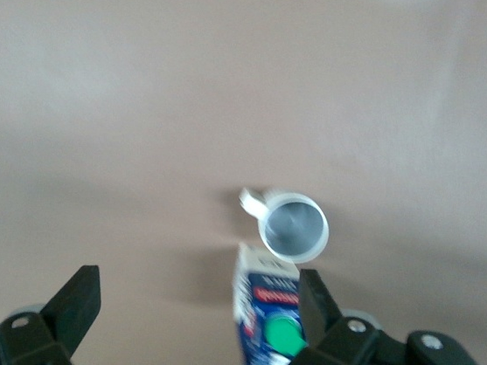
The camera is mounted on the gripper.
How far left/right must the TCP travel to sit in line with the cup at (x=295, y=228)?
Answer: Roughly 12.1 centimeters to the right for the cup at (x=295, y=228).
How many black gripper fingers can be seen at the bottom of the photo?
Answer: Two
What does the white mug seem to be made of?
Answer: Glazed ceramic
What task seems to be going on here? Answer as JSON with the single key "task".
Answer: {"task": "reaching for or handling a drink carton next to a mug, possibly to pour from it"}
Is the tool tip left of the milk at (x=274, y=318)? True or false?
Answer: true
